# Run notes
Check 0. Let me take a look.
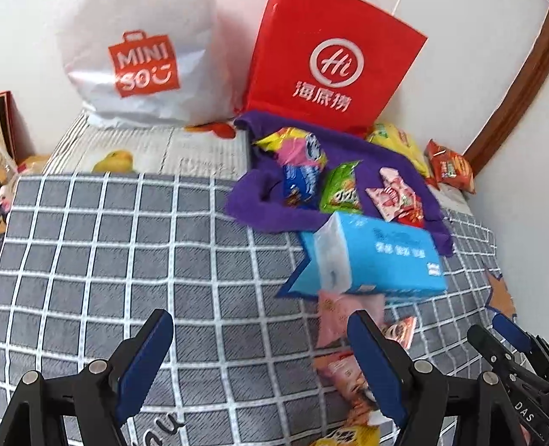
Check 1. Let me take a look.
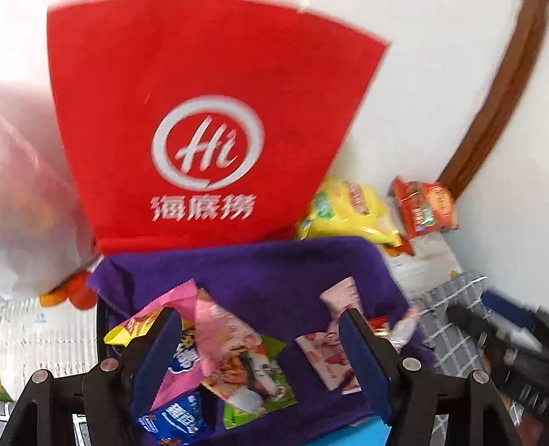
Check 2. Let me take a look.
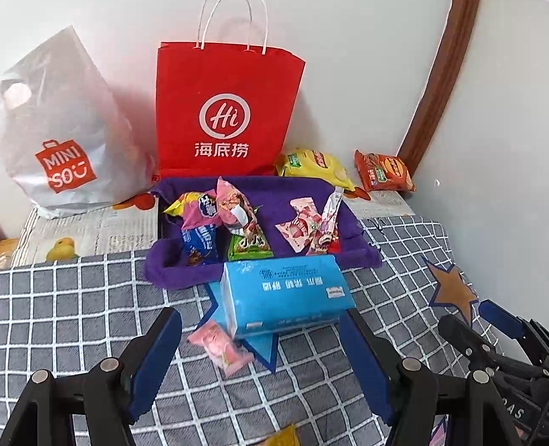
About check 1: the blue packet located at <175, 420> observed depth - 0.135 metres
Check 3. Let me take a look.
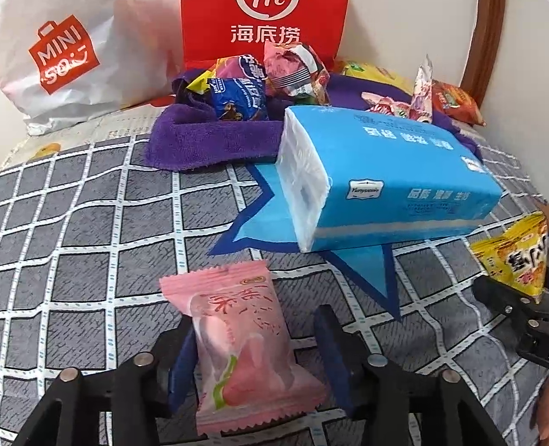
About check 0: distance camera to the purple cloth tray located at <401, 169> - 0.467 metres
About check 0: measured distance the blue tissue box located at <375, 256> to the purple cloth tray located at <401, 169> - 0.300 metres
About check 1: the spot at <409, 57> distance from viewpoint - 0.298 metres
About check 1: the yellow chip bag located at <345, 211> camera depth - 0.359 metres
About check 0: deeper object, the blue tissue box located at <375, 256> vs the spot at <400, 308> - the spot at <400, 308>
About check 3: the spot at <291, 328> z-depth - 0.116 metres
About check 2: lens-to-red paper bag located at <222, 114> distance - 0.397 metres
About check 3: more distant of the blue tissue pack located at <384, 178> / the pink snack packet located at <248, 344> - the blue tissue pack
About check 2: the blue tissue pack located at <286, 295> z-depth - 0.295 metres
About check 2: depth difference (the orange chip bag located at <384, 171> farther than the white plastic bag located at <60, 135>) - 0.387 metres
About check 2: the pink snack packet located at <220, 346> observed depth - 0.258 metres
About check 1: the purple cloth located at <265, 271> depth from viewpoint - 0.299 metres
